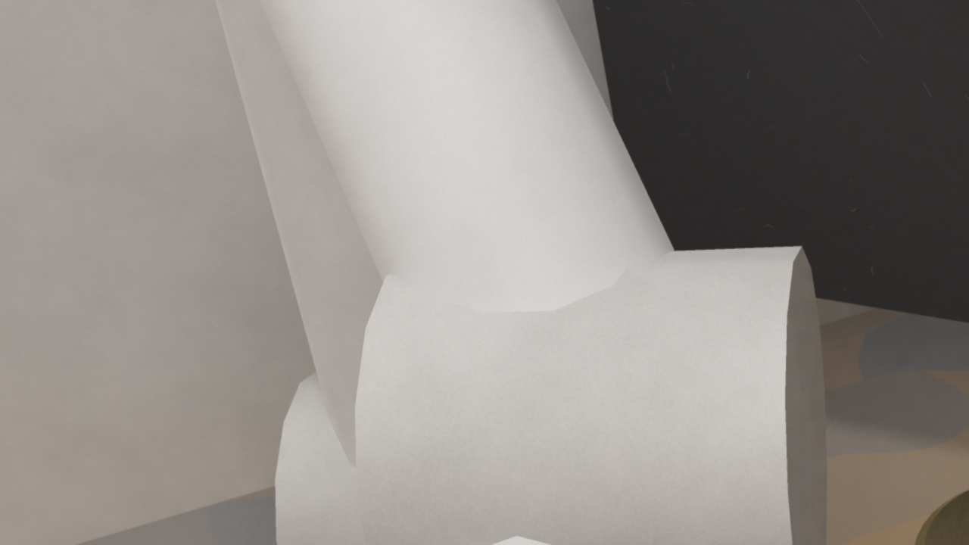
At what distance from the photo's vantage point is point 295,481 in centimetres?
70.7

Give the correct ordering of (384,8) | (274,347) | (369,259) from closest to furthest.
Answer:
(384,8)
(369,259)
(274,347)

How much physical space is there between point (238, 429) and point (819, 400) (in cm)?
40.1

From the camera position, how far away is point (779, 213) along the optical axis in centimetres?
78.2

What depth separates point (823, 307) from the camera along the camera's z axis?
92.6 cm

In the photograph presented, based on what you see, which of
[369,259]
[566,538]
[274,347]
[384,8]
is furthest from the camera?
[274,347]

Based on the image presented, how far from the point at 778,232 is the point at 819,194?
29mm

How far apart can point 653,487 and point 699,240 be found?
13.65 inches

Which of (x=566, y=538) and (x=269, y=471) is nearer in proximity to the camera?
(x=566, y=538)

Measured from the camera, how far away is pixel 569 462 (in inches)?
18.94

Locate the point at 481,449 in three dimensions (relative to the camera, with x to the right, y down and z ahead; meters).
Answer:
(-0.001, 0.044, 0.487)

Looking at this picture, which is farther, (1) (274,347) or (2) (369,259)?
(1) (274,347)

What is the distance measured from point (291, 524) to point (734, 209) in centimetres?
22.4

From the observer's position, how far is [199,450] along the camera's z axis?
0.891 m

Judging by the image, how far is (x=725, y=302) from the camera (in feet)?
1.598

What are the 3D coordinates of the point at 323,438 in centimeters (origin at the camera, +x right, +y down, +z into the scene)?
(-5.9, 6.1, 71.2)

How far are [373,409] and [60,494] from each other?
430 mm

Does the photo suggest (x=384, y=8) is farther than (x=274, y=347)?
No

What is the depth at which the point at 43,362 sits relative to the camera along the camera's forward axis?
0.847m

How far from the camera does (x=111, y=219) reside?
0.816m

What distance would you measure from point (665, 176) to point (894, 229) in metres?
0.097

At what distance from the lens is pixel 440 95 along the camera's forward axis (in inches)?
20.16

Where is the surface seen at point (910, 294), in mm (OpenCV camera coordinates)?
(169, 9, 775)
